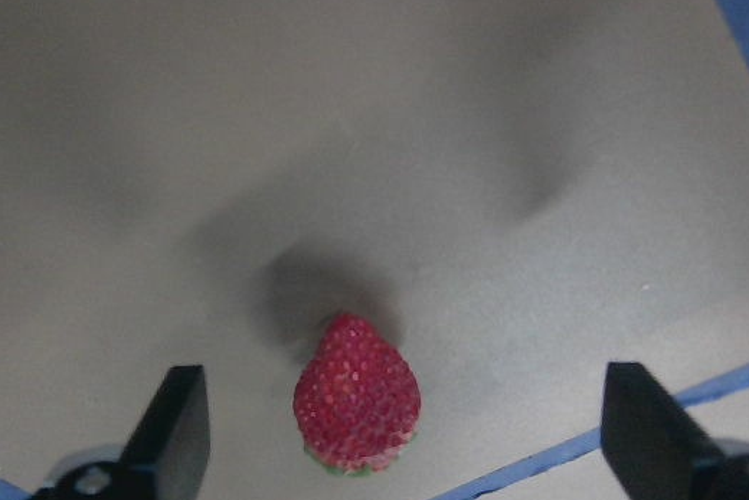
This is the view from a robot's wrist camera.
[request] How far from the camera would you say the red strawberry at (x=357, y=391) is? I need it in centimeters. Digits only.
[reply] 15.6
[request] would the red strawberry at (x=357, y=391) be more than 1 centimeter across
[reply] Yes.
